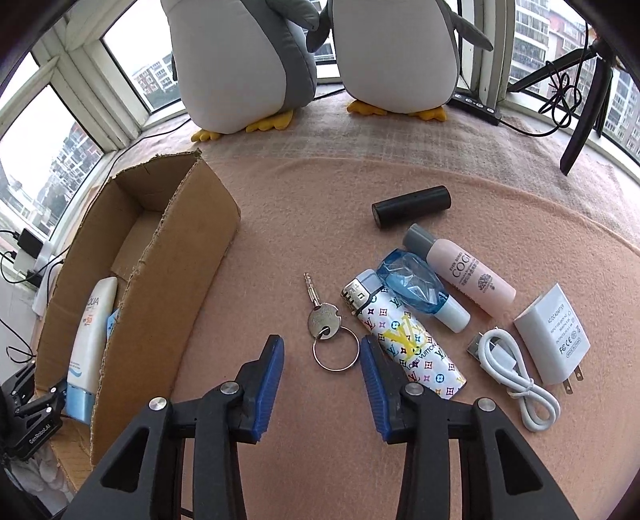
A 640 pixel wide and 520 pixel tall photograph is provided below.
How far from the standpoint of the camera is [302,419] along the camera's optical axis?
0.380 ft

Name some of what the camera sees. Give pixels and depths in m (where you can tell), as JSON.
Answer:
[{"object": "pink bottle", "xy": [468, 276], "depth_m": 0.111}, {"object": "box", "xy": [160, 280], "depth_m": 0.111}, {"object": "black cylinder", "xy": [412, 206], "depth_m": 0.140}, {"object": "white cable", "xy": [512, 372]}, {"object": "ring", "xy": [357, 356]}, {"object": "white charger", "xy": [554, 336]}]

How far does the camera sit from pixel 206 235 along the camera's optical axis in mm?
141

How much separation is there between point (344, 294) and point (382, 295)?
0.02m

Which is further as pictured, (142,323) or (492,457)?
(142,323)

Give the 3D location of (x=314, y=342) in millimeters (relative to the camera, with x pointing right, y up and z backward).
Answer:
(-4, -35, -132)

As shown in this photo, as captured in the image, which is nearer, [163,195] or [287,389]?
[287,389]

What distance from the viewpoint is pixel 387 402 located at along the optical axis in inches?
2.87

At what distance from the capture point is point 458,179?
154 mm

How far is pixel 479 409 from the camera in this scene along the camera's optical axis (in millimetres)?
61

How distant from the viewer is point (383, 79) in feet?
0.55

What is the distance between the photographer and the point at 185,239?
0.404 feet

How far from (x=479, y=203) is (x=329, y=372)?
15.2cm

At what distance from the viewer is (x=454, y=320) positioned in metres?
0.11

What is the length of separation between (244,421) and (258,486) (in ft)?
0.28

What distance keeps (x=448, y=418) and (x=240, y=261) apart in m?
0.15

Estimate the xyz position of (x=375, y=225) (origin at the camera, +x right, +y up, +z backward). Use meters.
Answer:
(0.035, 0.034, -0.154)

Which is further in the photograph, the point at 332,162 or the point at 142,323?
the point at 332,162
